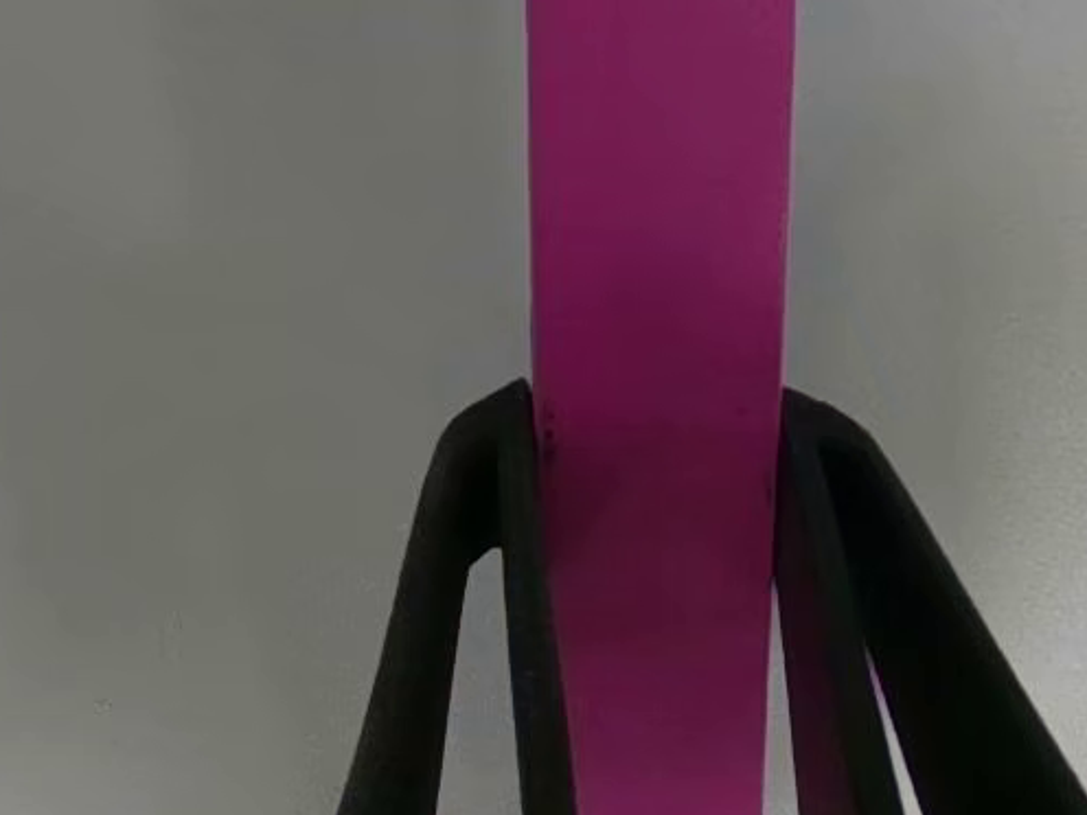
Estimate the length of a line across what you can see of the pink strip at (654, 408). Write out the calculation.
True span: about 2.0 cm
Edges: (538, 408), (779, 408)
Span in the image = 779 - 538 = 241 px
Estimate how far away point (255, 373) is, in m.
0.145
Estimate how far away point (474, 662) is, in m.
0.152
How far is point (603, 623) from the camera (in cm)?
12.2
